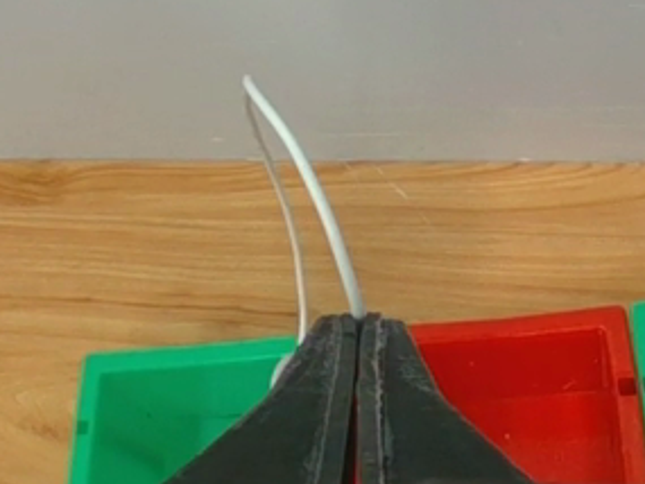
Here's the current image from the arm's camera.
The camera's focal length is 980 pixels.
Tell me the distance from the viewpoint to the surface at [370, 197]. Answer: 54.2 cm
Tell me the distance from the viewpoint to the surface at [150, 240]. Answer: 56.8 cm
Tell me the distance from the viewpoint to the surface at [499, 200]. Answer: 51.9 cm
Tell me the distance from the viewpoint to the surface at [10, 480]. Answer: 52.1 cm
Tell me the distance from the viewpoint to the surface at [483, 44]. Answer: 44.2 cm
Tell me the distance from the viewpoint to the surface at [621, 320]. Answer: 39.1 cm
